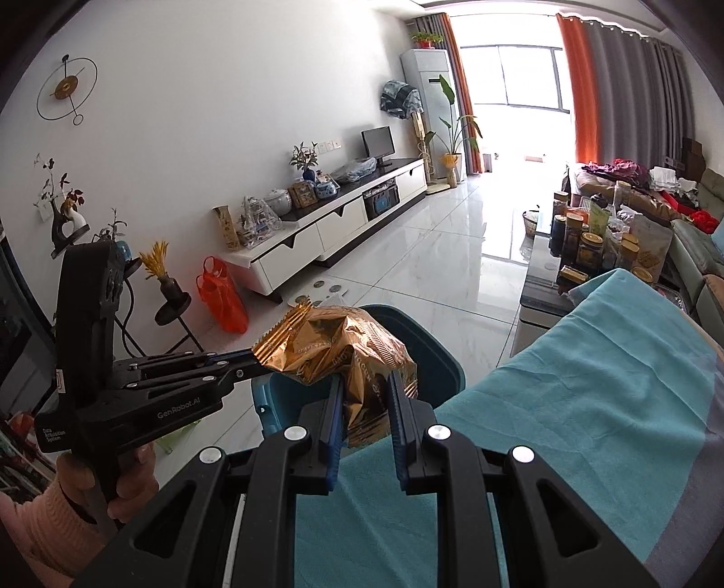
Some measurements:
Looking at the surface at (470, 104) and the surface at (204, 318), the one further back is the surface at (470, 104).
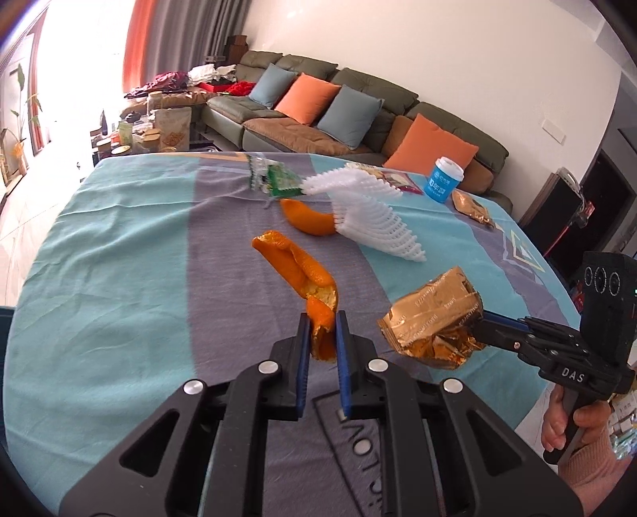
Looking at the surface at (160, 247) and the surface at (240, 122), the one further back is the surface at (240, 122).
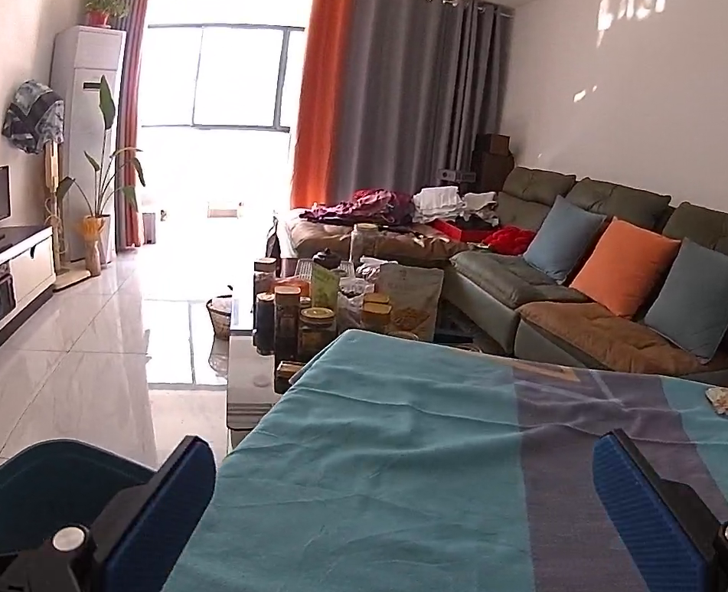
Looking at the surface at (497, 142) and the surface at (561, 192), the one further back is the surface at (497, 142).
